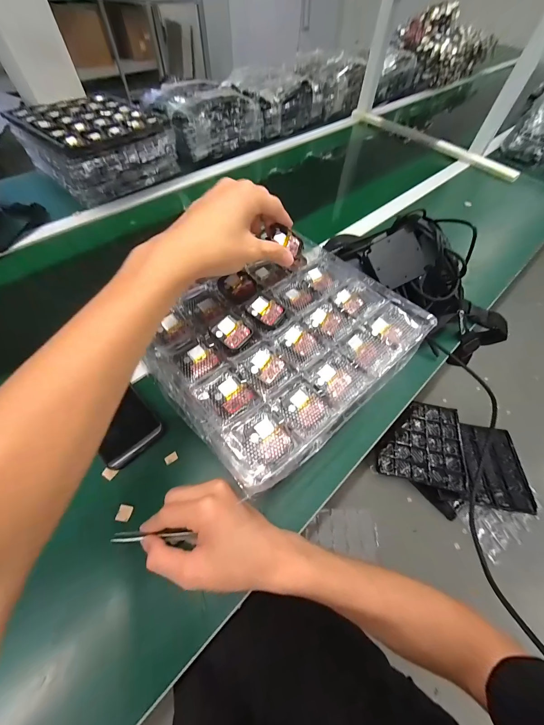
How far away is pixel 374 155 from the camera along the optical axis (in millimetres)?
1073

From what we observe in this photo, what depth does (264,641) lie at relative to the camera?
381mm

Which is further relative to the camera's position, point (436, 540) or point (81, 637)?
point (436, 540)

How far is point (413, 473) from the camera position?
964mm

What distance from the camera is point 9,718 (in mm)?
281

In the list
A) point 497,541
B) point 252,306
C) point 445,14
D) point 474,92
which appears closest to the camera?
point 252,306

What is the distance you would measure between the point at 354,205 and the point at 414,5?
814 millimetres

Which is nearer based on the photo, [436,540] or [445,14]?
[436,540]

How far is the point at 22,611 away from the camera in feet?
1.007

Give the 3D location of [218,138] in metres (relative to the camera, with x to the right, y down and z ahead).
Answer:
(-0.150, -0.630, 0.741)

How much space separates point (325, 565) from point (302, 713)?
263mm

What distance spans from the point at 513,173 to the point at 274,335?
996 mm

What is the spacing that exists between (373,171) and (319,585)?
54.86 inches

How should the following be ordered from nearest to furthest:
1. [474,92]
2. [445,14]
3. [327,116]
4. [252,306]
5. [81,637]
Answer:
[252,306]
[81,637]
[327,116]
[445,14]
[474,92]

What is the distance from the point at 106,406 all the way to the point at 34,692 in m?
0.398

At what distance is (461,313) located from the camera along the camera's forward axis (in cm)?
43.7

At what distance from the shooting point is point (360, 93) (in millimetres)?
977

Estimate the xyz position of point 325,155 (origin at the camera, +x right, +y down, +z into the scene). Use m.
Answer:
(0.218, -0.842, 1.068)

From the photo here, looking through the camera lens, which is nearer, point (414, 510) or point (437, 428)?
point (414, 510)

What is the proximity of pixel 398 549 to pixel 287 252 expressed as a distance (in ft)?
3.378

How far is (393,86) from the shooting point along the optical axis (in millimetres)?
1103

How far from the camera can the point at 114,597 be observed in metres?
0.395

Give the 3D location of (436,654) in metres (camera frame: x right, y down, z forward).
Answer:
(0.166, 0.294, 0.265)
